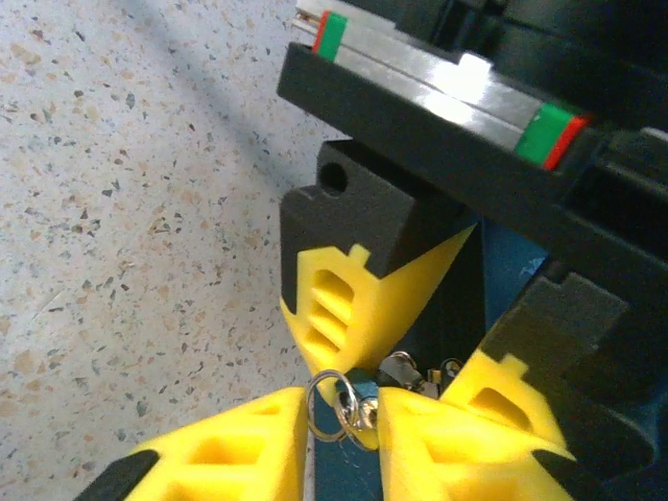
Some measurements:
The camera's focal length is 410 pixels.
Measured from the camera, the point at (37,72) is 10.4 cm away.
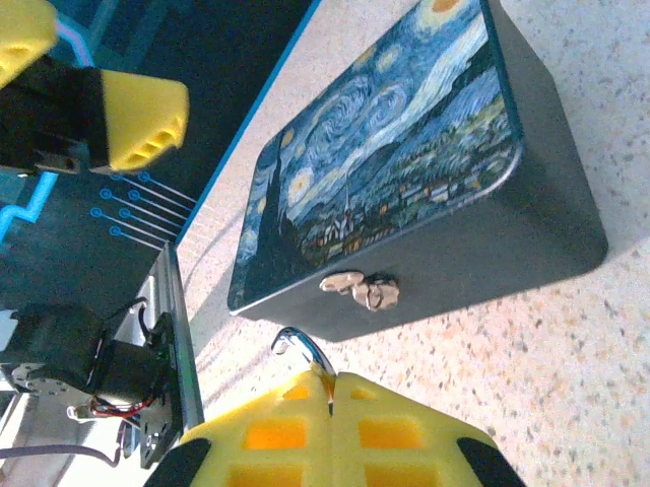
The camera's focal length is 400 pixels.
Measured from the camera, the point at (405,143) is 15.5 cm away.
